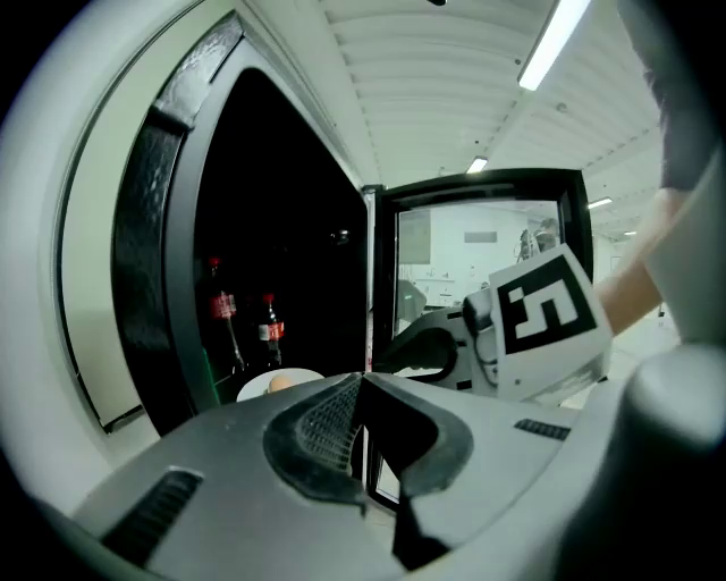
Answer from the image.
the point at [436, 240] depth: 4.02 m
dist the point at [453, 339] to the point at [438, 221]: 4.64 m
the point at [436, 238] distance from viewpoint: 4.01 m
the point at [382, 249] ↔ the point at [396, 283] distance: 0.07 m
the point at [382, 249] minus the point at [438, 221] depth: -3.66 m
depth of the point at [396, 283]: 0.35 m
